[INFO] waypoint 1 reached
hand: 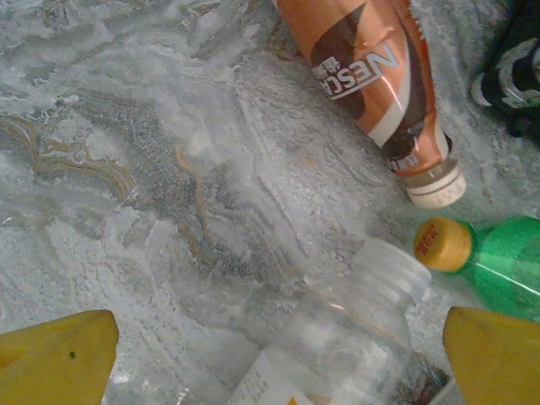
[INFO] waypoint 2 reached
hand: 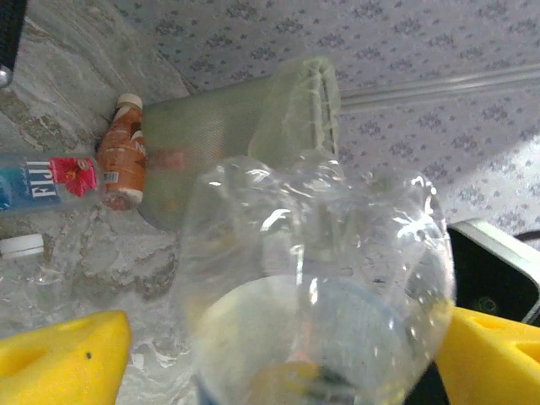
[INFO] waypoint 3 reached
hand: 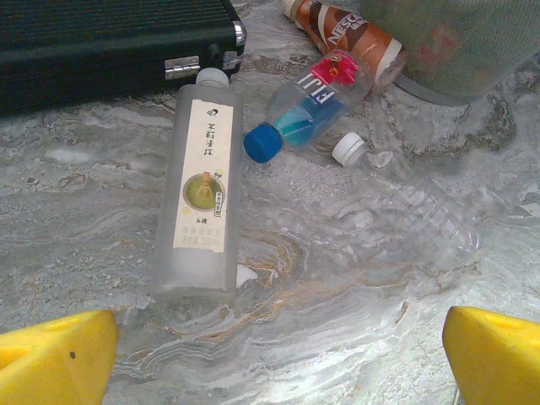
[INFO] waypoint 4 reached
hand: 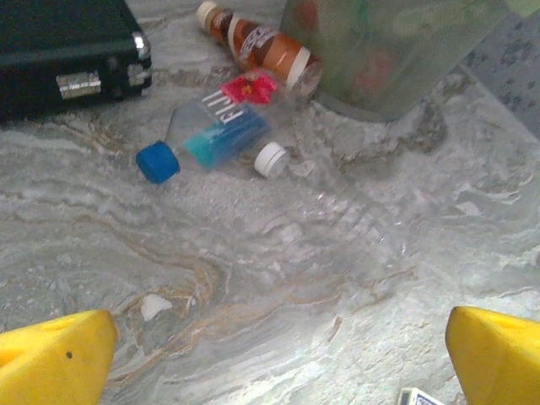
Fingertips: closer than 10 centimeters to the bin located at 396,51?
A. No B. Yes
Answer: A.
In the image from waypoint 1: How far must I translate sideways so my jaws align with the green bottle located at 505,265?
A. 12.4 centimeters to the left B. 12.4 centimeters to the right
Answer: B.
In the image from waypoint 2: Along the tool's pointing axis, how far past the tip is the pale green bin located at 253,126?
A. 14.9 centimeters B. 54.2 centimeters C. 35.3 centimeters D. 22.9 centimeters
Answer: C.
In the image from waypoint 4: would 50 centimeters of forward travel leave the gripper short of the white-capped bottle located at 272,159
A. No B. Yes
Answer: A.
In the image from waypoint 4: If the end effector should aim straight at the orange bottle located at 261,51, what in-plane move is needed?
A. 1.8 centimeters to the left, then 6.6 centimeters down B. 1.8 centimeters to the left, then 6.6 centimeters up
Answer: B.
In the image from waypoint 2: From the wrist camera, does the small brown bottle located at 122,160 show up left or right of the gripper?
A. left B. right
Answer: A.
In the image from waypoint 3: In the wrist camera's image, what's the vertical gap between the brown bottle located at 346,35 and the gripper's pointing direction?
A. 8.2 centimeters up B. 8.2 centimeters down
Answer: A.
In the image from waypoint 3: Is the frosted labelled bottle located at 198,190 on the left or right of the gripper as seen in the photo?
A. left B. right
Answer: A.
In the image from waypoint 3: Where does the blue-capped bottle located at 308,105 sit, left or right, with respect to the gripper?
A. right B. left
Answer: A.
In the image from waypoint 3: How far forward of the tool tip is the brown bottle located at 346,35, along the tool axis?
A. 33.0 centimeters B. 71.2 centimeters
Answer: A.
